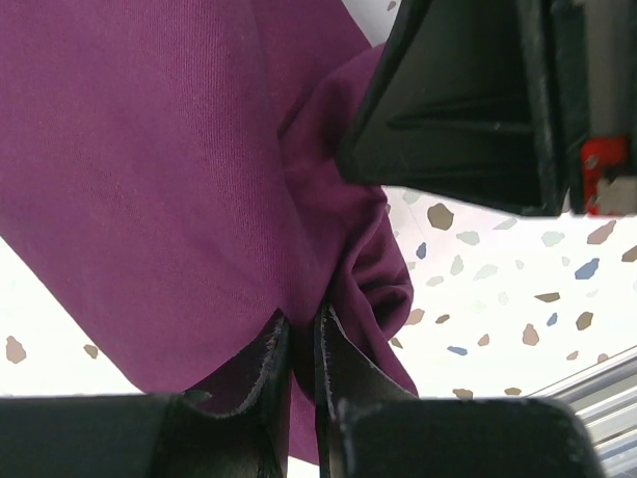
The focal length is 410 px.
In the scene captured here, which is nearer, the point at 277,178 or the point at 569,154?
the point at 569,154

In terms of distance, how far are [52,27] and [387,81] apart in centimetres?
11.6

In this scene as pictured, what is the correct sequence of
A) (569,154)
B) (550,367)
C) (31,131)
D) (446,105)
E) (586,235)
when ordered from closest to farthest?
(569,154)
(446,105)
(31,131)
(586,235)
(550,367)

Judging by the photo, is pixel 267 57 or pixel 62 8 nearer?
pixel 62 8

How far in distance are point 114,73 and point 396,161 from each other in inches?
3.81

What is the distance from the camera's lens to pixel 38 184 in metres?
0.164

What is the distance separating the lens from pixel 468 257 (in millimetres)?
258

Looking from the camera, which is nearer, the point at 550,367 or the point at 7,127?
the point at 7,127

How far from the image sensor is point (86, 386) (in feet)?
0.941

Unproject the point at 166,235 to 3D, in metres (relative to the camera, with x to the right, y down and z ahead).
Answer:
(-0.056, -0.001, 0.150)

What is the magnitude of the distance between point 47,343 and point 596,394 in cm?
40.7

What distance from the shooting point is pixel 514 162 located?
10.6cm

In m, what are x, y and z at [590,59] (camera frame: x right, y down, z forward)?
(0.049, -0.032, 0.071)

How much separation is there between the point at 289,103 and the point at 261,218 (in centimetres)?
6.5

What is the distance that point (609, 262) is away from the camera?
0.264m

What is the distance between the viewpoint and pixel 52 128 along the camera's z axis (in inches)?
6.03

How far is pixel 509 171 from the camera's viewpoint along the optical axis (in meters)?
0.108

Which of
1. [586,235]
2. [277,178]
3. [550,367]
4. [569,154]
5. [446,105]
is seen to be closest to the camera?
[569,154]

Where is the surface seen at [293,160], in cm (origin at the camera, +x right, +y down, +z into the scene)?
(-1.0, -3.1, 16.3)

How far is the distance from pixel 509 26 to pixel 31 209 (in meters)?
0.185

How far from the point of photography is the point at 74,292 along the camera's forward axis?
7.20 inches

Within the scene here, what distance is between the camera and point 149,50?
12.4 cm
